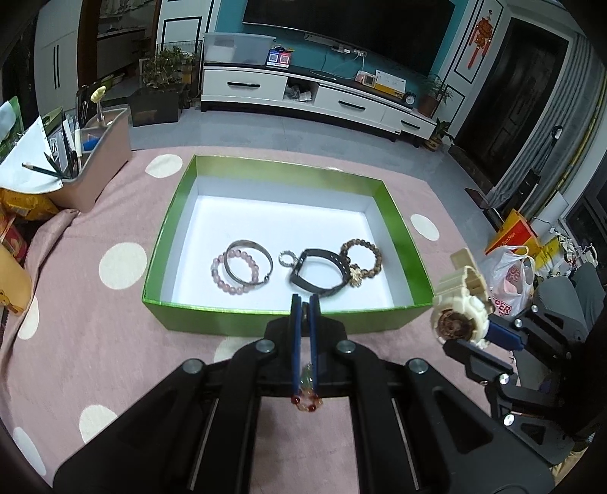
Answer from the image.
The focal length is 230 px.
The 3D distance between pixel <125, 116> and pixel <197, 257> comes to 30.6 centimeters.
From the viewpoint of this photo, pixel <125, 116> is 27.7 centimeters away.
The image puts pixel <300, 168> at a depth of 30.7 centimeters.
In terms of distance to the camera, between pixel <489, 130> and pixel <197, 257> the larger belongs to pixel <489, 130>.
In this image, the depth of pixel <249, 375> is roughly 6.5 centimeters.
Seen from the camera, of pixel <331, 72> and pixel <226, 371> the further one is pixel <331, 72>.
